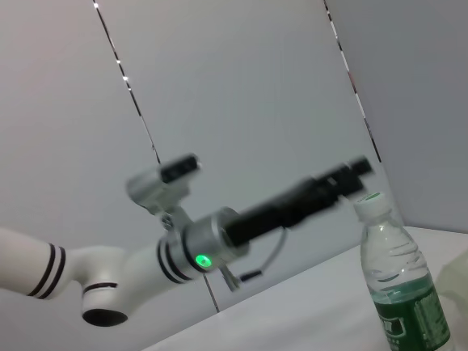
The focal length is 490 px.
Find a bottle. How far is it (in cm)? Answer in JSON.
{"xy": [399, 281], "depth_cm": 45.0}
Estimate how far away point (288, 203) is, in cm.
51.4
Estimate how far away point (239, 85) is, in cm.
90.4
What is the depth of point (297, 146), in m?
0.94
